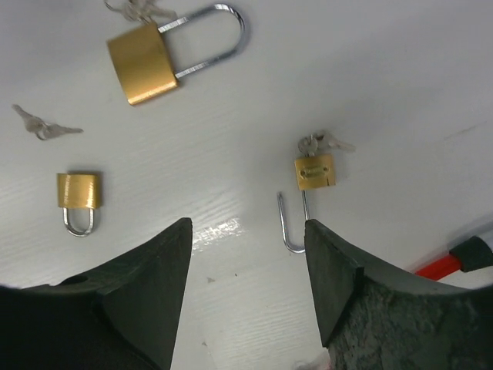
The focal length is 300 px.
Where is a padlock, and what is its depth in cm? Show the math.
Pixel: (139, 54)
Opposite edges: (117, 74), (244, 21)
Span in the image = sqrt((244 - 117)^2 + (74 - 21)^2) = 138 px
Physical span ≈ 11.3 cm
Depth = focal length * physical span / span in the image = 300 * 11.3 / 138 = 24.6 cm
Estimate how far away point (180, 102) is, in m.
0.26
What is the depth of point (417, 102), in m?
0.24
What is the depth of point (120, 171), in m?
0.27
